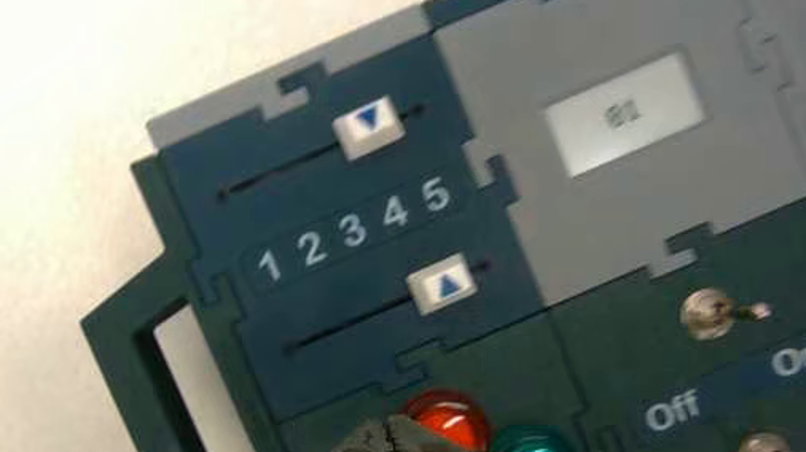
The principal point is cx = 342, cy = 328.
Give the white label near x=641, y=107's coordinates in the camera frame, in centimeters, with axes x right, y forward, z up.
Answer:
(10.0, 23.1, 7.5)
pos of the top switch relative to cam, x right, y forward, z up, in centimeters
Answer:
(0.9, 21.5, 6.3)
